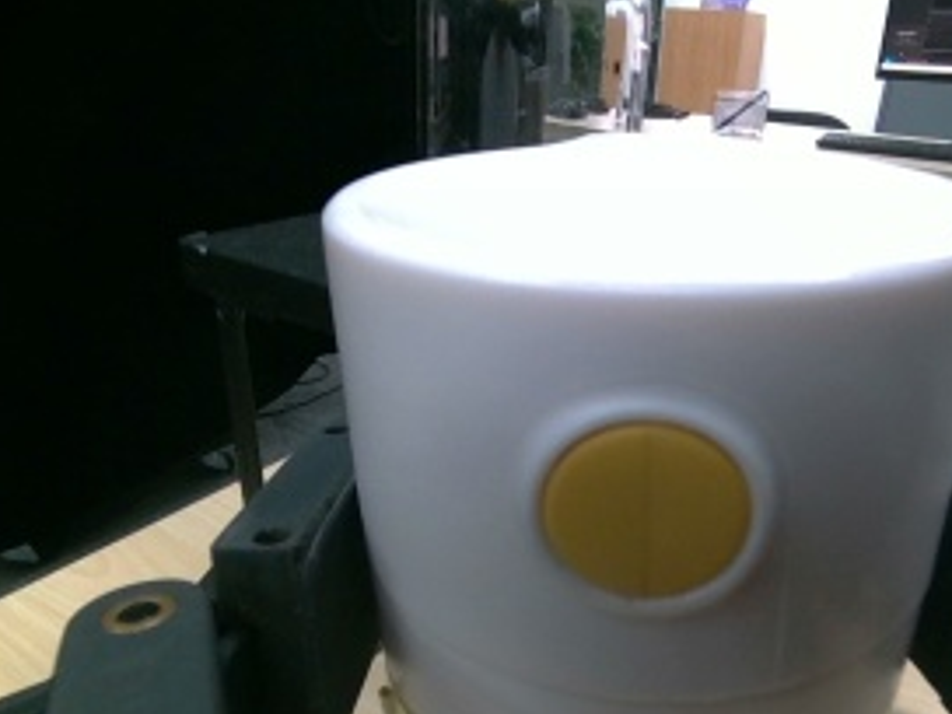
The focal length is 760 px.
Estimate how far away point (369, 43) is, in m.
1.467
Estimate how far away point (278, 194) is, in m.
1.418
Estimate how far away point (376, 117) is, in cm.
155.3
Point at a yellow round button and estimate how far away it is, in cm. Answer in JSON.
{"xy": [649, 505], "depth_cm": 5.6}
